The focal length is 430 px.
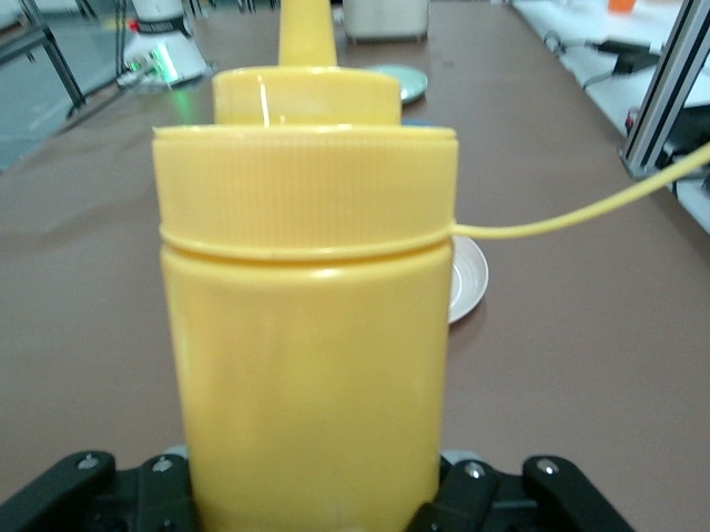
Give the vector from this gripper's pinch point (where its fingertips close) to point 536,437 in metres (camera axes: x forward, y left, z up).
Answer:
(0.228, -0.175, -0.096)

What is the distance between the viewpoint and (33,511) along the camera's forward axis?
0.085 m

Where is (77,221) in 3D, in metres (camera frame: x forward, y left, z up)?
(0.692, 0.456, 0.076)

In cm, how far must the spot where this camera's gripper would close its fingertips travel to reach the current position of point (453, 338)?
33.8

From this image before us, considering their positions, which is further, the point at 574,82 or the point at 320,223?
the point at 574,82

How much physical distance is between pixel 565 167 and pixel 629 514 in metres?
0.546

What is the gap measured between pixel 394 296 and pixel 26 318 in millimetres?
640

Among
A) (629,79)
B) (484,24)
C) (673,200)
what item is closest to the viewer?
(673,200)

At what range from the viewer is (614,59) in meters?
1.074

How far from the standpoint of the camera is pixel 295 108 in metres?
0.071

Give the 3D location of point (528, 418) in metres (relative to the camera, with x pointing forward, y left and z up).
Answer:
(0.406, -0.162, -0.143)

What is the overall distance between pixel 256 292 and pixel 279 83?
0.034 meters

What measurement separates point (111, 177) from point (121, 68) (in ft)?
1.663

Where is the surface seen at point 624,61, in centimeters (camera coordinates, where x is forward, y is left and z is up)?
(103.4, -64.8, 50.3)

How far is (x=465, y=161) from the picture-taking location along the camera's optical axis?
29.62 inches

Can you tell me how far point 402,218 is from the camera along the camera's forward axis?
7.2 cm

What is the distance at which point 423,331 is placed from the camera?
79mm

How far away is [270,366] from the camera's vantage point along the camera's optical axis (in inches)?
2.85

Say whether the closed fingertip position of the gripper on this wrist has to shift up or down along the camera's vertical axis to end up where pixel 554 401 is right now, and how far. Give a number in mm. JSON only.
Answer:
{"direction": "down", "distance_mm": 71}

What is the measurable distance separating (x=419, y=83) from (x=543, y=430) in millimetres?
813

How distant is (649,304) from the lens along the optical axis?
49.8 centimetres

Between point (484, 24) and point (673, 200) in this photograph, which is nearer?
point (673, 200)

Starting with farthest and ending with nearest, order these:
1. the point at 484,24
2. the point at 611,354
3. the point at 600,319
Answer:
the point at 484,24
the point at 600,319
the point at 611,354

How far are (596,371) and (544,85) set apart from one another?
2.547ft

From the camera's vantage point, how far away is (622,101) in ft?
2.945

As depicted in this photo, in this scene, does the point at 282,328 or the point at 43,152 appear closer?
the point at 282,328

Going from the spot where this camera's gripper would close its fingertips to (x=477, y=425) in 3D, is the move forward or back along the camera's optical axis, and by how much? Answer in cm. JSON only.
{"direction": "forward", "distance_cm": 24.0}
